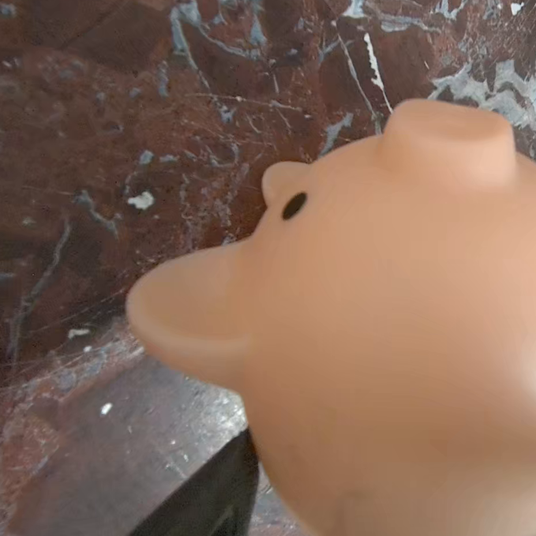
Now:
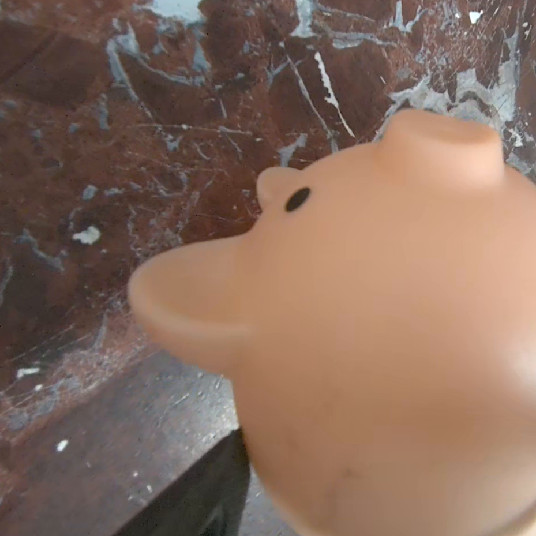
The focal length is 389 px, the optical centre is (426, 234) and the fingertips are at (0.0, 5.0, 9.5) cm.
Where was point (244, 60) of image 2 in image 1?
[298, 37]
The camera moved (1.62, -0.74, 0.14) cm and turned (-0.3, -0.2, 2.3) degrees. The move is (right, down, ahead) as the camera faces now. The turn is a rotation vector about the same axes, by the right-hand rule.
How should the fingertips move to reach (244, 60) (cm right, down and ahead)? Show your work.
In image 1: (298, 37)
Lens distortion: small
Without the rotation = (298, 37) rotated by (0.3, 0.2, -2.3) degrees = (291, 40)
Parallax in x = 291 - 244 = 47 px
Pixels from centre = 291 - 426 = -135 px
Depth = (focal length · move right - pixels from centre · move ahead) / parallax = (389 · 1.62 - (-135) · 0.14) / 47 = (630.18 - (-18.9)) / 47 = 649.08 / 47 = 13.8 cm
Right of the camera ≈ -6.5 cm
Down from the camera ≈ -5.8 cm
From the fingertips = (right, down, depth) - fingertips = (-6.5, -5.8, 13.8) - (0.0, 5.0, 9.5) = (-6.5, -10.8, 4.3) cm
Is that point where the fingertips would close? no
